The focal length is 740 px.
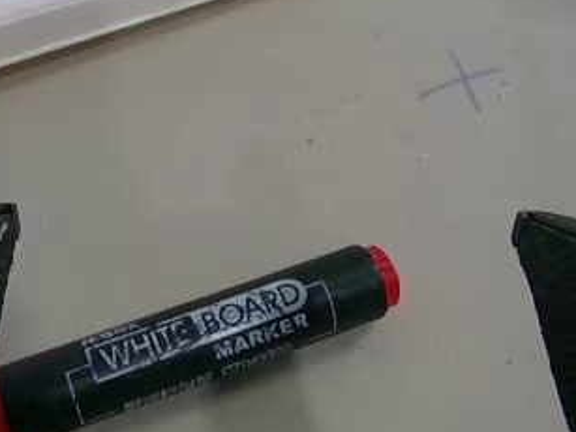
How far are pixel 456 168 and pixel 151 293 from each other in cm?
8.8

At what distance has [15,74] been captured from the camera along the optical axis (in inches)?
8.38

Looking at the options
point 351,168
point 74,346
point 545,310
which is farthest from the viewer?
point 351,168

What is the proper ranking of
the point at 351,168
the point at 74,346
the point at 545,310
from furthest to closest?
the point at 351,168
the point at 74,346
the point at 545,310

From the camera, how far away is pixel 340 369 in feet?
0.556

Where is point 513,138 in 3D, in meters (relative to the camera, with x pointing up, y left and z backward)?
(0.022, -0.062, -0.212)

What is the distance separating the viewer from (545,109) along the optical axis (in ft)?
0.720

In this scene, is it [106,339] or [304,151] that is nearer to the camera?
[106,339]

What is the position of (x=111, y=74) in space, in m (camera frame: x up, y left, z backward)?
(0.042, 0.052, -0.215)

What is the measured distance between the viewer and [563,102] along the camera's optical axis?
0.221m

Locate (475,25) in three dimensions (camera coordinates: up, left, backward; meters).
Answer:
(0.061, -0.060, -0.243)

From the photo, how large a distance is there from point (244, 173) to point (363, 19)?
76 mm

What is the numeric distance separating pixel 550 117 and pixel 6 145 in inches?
6.01

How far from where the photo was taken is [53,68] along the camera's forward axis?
0.215 metres

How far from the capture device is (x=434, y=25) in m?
0.241

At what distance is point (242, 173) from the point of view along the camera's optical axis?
0.196 meters

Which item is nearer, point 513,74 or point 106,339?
point 106,339

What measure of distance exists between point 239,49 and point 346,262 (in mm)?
86

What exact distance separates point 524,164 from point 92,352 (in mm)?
124

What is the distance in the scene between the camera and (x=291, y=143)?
204mm

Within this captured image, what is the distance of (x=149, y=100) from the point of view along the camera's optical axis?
21.0 centimetres

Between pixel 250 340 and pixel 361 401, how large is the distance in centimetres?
2.8
